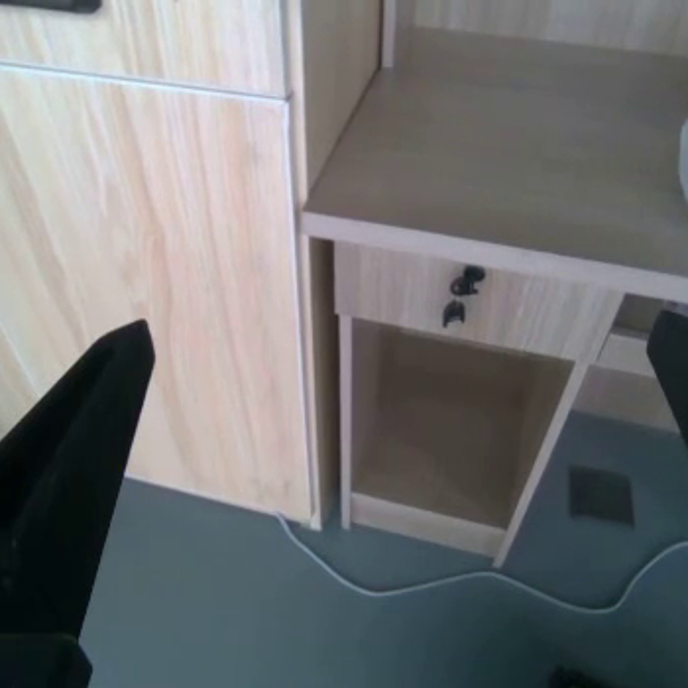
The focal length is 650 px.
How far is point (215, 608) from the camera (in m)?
1.061
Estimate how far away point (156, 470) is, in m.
1.103
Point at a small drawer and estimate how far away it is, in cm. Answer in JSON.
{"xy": [541, 315], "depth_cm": 67.8}
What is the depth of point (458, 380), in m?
1.202
